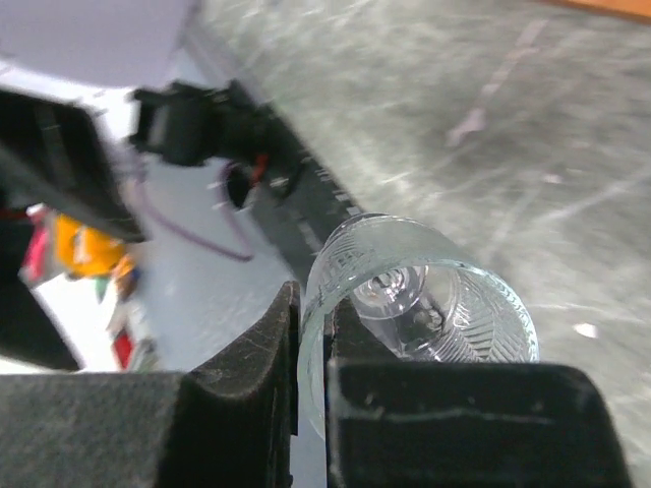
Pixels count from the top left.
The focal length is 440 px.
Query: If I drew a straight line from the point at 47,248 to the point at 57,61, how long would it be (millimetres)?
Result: Around 829 millimetres.
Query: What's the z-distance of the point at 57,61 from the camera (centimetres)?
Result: Around 67.2 centimetres.
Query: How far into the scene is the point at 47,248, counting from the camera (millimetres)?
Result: Around 1325 millimetres.
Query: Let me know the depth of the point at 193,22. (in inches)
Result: Around 27.2 inches.
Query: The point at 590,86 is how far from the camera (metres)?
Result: Around 0.287 metres.
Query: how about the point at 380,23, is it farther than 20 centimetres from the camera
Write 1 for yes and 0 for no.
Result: 1
